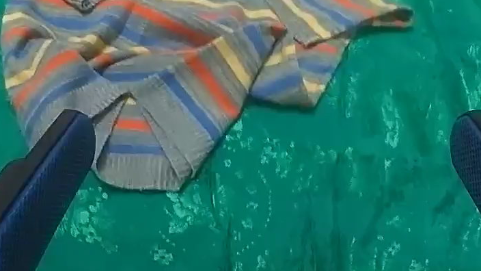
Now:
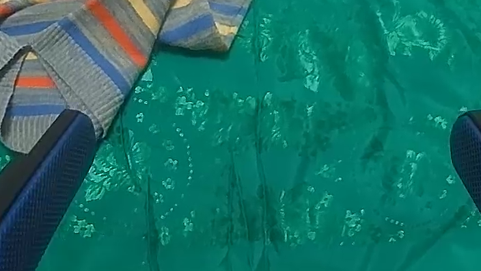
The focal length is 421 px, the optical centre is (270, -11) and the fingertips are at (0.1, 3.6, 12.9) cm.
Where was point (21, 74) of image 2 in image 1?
[120, 117]
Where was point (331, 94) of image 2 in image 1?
[409, 150]
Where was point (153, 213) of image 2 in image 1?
[230, 249]
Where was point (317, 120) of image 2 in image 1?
[393, 174]
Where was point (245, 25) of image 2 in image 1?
[333, 83]
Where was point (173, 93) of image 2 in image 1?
[260, 143]
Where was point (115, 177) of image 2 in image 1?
[198, 214]
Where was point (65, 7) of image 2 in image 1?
[164, 60]
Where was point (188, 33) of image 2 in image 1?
[278, 89]
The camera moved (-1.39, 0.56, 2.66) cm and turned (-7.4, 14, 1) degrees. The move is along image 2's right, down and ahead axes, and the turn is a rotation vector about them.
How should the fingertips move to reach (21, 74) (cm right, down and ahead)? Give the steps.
Match in image 1: (120, 117)
Lens distortion: too large to triangulate
Depth by eye ≈ 28.0 cm
Right of the camera ≈ -19.3 cm
Down from the camera ≈ 6.6 cm
Offset = (right, down, depth) − fingertips = (-19.3, 6.6, 28.0) − (0.1, 3.6, 12.9) = (-19.4, 3.0, 15.1) cm
Between the fingers? no
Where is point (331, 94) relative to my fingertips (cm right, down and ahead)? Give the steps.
Match in image 1: (409, 150)
Lens distortion: too large to triangulate
Depth by eye ≈ 35.0 cm
Right of the camera ≈ 5.3 cm
Down from the camera ≈ 9.0 cm
Offset = (right, down, depth) − fingertips = (5.3, 9.0, 35.0) − (0.1, 3.6, 12.9) = (5.2, 5.4, 22.1) cm
Between the fingers? no
